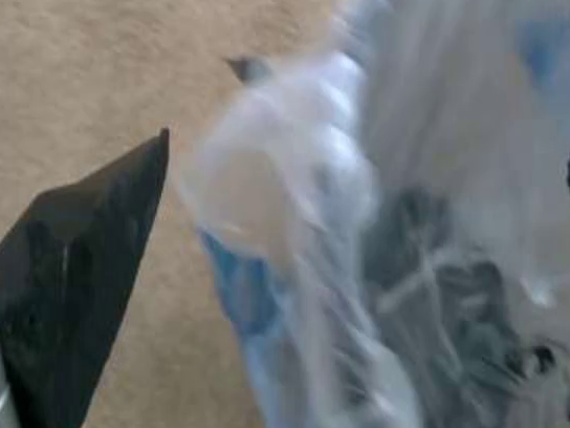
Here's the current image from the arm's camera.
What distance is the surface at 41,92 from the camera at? 0.405 metres
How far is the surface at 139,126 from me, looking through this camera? 0.408 metres
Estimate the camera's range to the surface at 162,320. 0.367 metres
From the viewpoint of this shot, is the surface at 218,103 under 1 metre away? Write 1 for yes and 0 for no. 1
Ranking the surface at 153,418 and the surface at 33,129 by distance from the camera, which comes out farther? The surface at 33,129
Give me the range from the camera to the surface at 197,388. 0.355 metres
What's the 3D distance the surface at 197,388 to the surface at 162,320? 0.043 metres
